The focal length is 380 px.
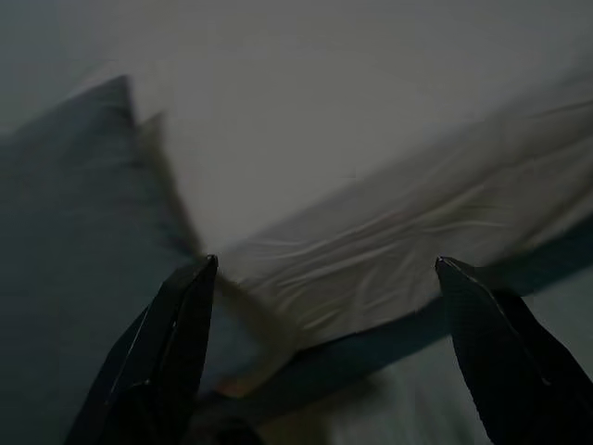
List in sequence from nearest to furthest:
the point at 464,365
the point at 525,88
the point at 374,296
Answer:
the point at 464,365, the point at 525,88, the point at 374,296

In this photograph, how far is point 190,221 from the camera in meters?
0.367

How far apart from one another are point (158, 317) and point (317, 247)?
0.902 ft

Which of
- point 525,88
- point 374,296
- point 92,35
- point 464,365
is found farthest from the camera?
point 92,35

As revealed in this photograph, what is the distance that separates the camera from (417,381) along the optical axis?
602mm

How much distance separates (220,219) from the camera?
1.178ft

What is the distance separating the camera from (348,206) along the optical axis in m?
0.338

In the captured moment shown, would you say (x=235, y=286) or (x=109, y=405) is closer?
(x=109, y=405)

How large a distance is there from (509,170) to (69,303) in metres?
0.376

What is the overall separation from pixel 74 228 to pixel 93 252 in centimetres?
3.5

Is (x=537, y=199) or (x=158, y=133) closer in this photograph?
(x=537, y=199)

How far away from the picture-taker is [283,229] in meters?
0.341

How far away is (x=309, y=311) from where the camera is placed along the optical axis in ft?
1.351

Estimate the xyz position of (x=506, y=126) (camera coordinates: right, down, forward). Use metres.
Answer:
(0.179, -0.076, 0.321)

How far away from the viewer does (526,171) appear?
0.346m

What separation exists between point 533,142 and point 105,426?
37.3 centimetres

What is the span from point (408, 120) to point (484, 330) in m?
0.283

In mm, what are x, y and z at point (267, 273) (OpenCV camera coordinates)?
(-26, 54, 353)

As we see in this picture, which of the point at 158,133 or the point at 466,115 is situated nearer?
the point at 466,115

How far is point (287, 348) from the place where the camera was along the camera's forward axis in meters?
0.454

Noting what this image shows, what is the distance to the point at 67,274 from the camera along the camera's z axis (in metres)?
0.279

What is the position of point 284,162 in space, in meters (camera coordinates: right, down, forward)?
(-0.010, -0.052, 0.372)

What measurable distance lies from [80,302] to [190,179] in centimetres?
18.2
